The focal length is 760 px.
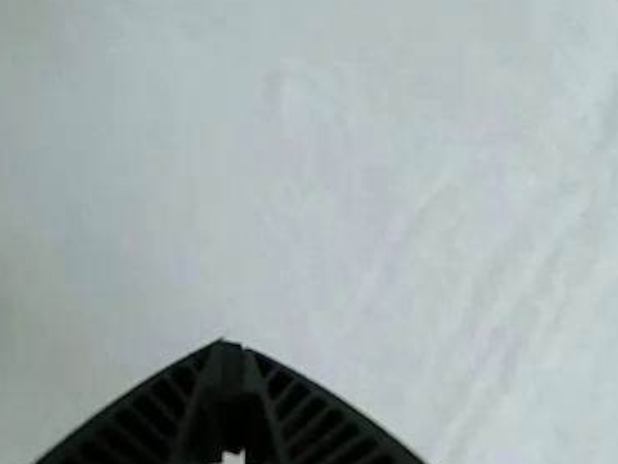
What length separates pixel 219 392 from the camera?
0.118m

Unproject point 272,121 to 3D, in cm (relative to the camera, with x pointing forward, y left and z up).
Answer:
(19.4, 0.9, 2.8)

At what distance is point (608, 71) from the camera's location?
0.625 ft

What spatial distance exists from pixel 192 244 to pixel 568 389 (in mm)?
112

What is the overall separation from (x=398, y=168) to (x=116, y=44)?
0.078 meters

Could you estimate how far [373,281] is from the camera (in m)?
0.205

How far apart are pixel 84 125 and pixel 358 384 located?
10.2 cm

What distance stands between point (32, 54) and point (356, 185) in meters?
0.088

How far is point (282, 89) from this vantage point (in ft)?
0.629

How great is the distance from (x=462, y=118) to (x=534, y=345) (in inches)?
2.60

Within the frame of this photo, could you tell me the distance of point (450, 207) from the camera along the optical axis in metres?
0.200

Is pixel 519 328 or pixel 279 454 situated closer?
pixel 279 454

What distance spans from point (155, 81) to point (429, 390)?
112mm

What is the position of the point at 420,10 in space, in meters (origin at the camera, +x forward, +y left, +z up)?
(0.187, -0.027, 0.053)

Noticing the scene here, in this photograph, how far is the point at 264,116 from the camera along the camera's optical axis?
19.3 cm

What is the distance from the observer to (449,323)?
20.8 centimetres

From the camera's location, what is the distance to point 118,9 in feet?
0.612

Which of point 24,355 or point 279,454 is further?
point 24,355

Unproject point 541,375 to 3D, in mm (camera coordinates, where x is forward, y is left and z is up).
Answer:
(212, -64, -40)

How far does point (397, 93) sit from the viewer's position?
0.629 feet
